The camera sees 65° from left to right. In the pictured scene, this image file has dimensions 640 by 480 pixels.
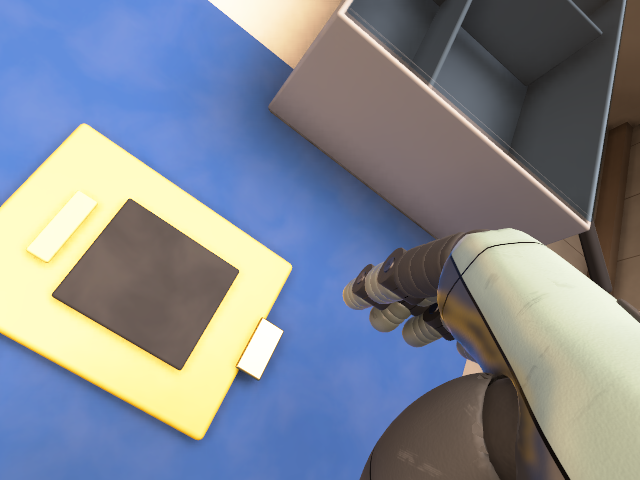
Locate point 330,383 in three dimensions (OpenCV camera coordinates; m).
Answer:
(0.008, 0.108, 0.376)

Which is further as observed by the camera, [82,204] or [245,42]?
[245,42]

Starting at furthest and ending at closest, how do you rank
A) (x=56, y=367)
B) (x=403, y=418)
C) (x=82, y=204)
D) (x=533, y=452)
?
1. (x=82, y=204)
2. (x=56, y=367)
3. (x=403, y=418)
4. (x=533, y=452)

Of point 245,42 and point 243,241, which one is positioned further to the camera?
point 245,42

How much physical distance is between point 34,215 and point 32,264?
31 millimetres

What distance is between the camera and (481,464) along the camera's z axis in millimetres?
88

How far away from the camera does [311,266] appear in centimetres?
39.9

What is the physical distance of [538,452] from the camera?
0.077 m

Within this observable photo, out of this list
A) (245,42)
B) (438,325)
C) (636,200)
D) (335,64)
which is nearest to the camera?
(438,325)

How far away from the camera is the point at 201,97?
0.398 m

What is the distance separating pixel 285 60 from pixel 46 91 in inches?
8.16

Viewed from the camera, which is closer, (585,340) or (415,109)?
(585,340)

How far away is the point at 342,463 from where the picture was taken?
0.361 metres

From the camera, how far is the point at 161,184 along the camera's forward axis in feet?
1.154

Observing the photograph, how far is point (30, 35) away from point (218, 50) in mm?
138

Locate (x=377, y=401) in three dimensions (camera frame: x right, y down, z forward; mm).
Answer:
(45, 126, 390)

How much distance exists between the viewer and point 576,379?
0.260 feet

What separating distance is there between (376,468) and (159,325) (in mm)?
244

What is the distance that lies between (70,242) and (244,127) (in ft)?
0.539

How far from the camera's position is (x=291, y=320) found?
0.376m

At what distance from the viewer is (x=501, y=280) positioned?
11.1 cm

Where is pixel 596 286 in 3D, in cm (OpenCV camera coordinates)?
(6.0, 1.0, 10.8)

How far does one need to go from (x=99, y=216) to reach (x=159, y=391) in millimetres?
119
